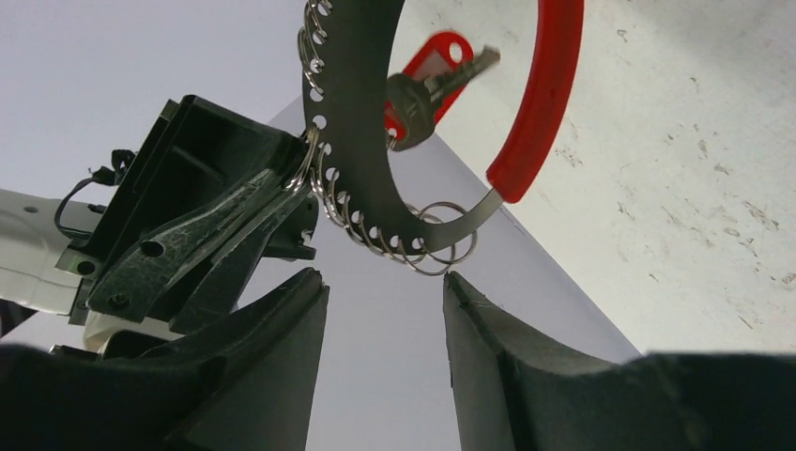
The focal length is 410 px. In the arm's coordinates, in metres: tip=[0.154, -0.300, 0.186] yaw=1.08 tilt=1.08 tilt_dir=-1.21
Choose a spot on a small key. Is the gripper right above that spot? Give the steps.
Small key: pixel (416, 96)
Going straight down, the gripper lands at: (431, 237)
Offset right in the picture ≈ -0.043 m
Offset up in the picture ≈ -0.004 m
Picture right, in the arm's axes = (cos(yaw), sin(yaw)) = (cos(1.08), sin(1.08)) = (0.471, 0.882)
Picture up, in the arm's axes = (-sin(yaw), cos(yaw)) = (-0.882, 0.471)
Move = offset right × picture right + offset up × picture up = -0.043 × (0.471, 0.882) + (-0.004) × (-0.882, 0.471) = (-0.017, -0.040) m
New position = tip + move = (0.154, -0.300) + (-0.017, -0.040) = (0.137, -0.340) m
Distance to move = √((-0.017)² + (-0.040)²) = 0.043 m
Lined up (within 0.02 m)? 0.043 ≥ 0.02, so no
